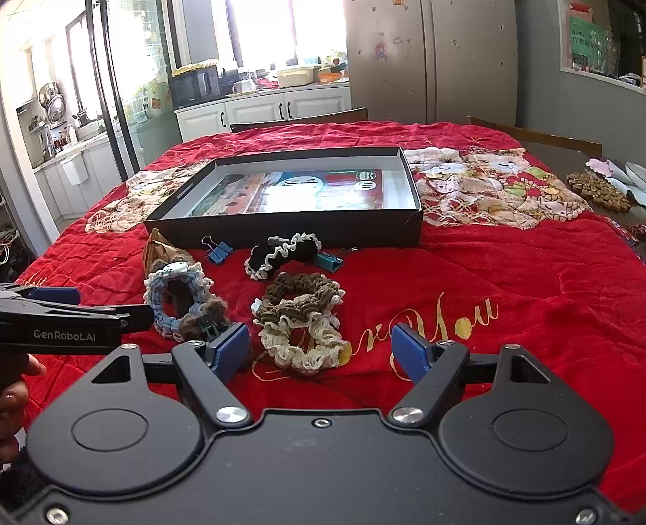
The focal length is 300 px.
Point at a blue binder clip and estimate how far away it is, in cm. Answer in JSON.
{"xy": [216, 254], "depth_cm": 31.0}
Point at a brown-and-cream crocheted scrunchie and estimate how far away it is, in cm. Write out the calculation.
Pixel: (279, 314)
Opposite edges: (261, 326), (338, 321)
Size in pixels = √((338 - 261)² + (326 - 321)²) = 77 px
Real size ≈ 5.4 cm
Distance = focal length × real size / size in pixels = 300 × 5.4 / 77 = 21.0 cm
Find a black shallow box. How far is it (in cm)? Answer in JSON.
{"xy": [386, 226], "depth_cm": 28.3}
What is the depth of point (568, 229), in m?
0.285
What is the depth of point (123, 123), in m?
1.574
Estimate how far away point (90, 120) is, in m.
2.511
